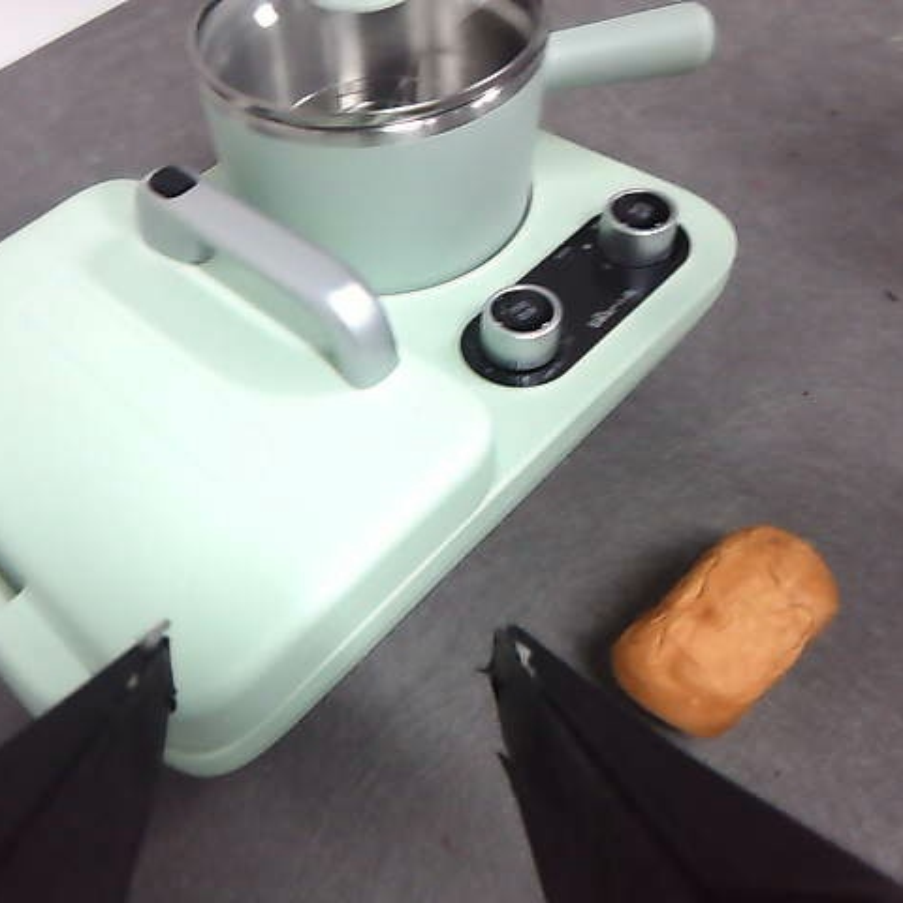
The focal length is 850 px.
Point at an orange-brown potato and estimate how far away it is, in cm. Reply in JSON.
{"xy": [728, 631], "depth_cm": 30.9}
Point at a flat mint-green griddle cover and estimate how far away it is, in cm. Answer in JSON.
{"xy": [160, 424], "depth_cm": 32.8}
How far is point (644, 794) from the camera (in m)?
0.078
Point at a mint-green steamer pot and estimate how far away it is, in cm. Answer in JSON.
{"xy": [371, 174], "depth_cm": 35.3}
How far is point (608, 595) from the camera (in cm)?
36.3
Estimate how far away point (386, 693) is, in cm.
34.9
